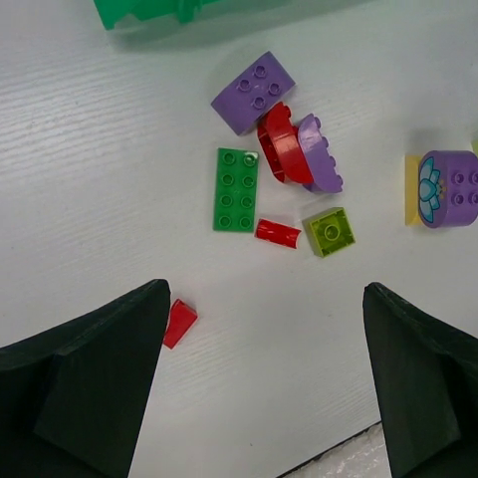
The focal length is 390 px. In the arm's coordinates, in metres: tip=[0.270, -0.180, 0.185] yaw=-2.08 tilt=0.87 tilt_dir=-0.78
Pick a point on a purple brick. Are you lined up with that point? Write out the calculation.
Purple brick: at (265, 82)
Going straight down, the gripper lands at: (206, 254)
Gap right in the image: about 0.040 m
Gap up in the image: about 0.130 m
Image right, in the arm's axes = (cos(yaw), sin(yaw)) = (cos(-2.08), sin(-2.08)) = (-0.487, -0.873)
Image up, in the arm's axes = (-sin(yaw), cos(yaw)) = (0.873, -0.487)
Move = gap right * image right + gap up * image up = 0.040 * (-0.487, -0.873) + 0.130 * (0.873, -0.487) = (0.094, -0.098) m
Goal = tip + move = (0.270, -0.180) + (0.094, -0.098) = (0.364, -0.278) m
Length of the move = sqrt(0.094^2 + (-0.098)^2) = 0.136 m
Lined up (within 0.02 m)? 0.136 >= 0.02, so no
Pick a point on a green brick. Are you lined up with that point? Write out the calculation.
Green brick: at (236, 178)
Going straight down, the gripper lands at: (206, 254)
Gap right in the image: about 0.022 m
Gap up in the image: about 0.059 m
Image right, in the arm's axes = (cos(yaw), sin(yaw)) = (cos(-2.08), sin(-2.08)) = (-0.487, -0.873)
Image up, in the arm's axes = (-sin(yaw), cos(yaw)) = (0.873, -0.487)
Move = gap right * image right + gap up * image up = 0.022 * (-0.487, -0.873) + 0.059 * (0.873, -0.487) = (0.041, -0.048) m
Goal = tip + move = (0.270, -0.180) + (0.041, -0.048) = (0.311, -0.228) m
Length of the move = sqrt(0.041^2 + (-0.048)^2) = 0.063 m
Lined up (within 0.02 m)? 0.063 >= 0.02, so no
